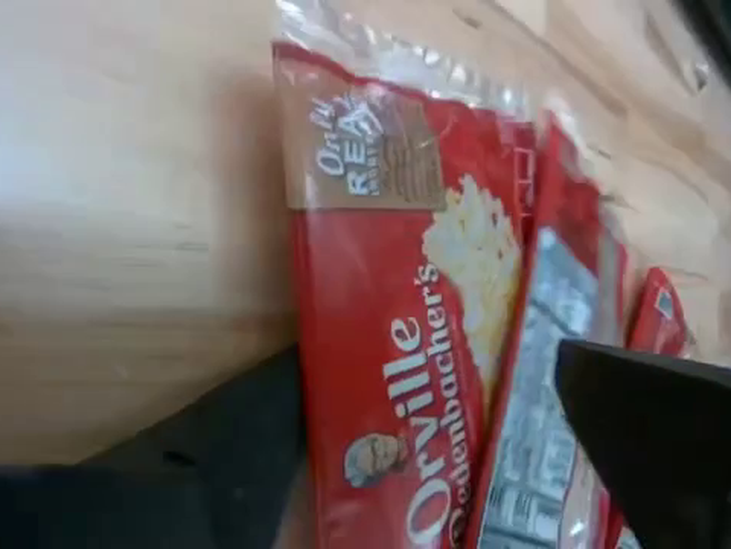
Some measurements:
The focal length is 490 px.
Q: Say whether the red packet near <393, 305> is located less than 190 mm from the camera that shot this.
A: yes
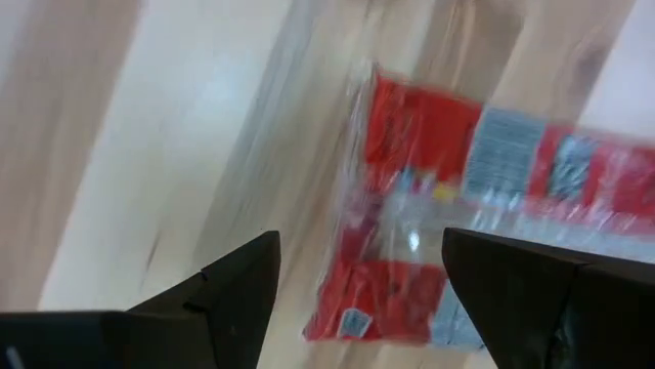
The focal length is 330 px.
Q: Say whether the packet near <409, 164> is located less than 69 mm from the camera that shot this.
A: no
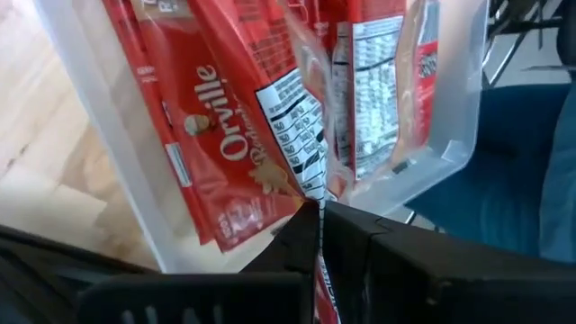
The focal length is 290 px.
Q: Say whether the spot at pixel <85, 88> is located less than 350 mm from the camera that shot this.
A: yes
